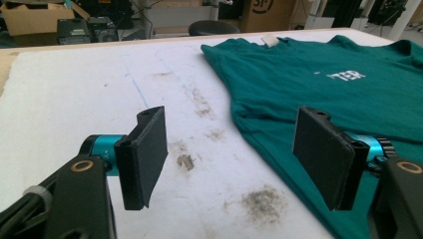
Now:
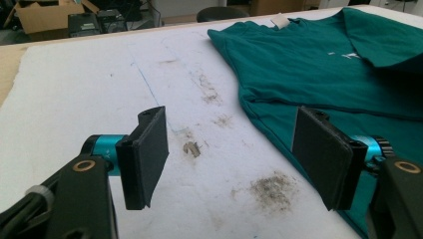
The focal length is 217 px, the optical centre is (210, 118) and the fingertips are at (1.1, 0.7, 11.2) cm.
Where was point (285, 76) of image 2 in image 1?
[275, 93]
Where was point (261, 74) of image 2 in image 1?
[252, 90]
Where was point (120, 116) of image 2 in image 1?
[114, 127]
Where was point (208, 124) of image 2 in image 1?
[201, 138]
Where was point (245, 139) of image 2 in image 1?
[237, 154]
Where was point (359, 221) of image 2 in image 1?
[343, 233]
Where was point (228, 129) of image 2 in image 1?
[221, 143]
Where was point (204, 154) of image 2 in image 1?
[197, 167]
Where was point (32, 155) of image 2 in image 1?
[23, 165]
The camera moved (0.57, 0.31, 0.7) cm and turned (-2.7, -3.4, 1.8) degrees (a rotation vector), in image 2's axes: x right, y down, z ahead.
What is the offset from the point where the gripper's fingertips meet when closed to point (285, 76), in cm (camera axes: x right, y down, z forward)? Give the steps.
Match in image 1: (275, 93)
Lens distortion: small
Without the rotation = (275, 93) rotated by (2.7, 3.4, -1.8) degrees = (289, 80)
Shift in x = 289 − 285 = 4 px, too small to triangulate
Estimated depth ≈ 25.2 cm
Right of the camera ≈ 8.8 cm
Down from the camera ≈ -5.0 cm
Offset = (right, down, depth) − fingertips = (8.8, -5.0, 25.2) − (1.1, 0.7, 11.2) = (7.7, -5.7, 14.0) cm
Between the fingers? no
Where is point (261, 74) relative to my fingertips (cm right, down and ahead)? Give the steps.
Match in image 1: (252, 90)
Lens distortion: small
Without the rotation = (252, 90) rotated by (2.7, 3.4, -1.8) degrees = (265, 78)
Shift in x = 265 − 261 = 4 px, too small to triangulate
Estimated depth ≈ 24.9 cm
Right of the camera ≈ 5.9 cm
Down from the camera ≈ -5.2 cm
Offset = (right, down, depth) − fingertips = (5.9, -5.2, 24.9) − (1.1, 0.7, 11.2) = (4.8, -5.9, 13.7) cm
Between the fingers? no
